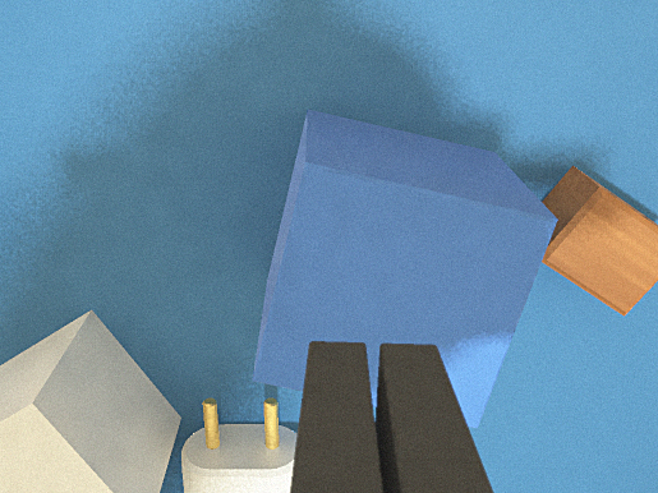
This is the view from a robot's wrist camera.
**By how much, and which way, is the plug off to the side of the gripper? Measure in mm. No need to be exact.**
left: 32

**How much should the claw move across and up or down to aim at the cube at (400, 254)? Measure in mm. No need to be exact.**
right: 9; up: 10

**Is the separation between the cube at (53, 431) and the tool tip below 200mm?**
Yep

**Please report the distance between the fingertips and the point at (603, 176). Measure in mm. No need to be exact. Just the number.**
119

**What distance along the pointing axis separates the jaws from the cube at (400, 254)? Measure in mm. No need to be exact. Just the number.**
38

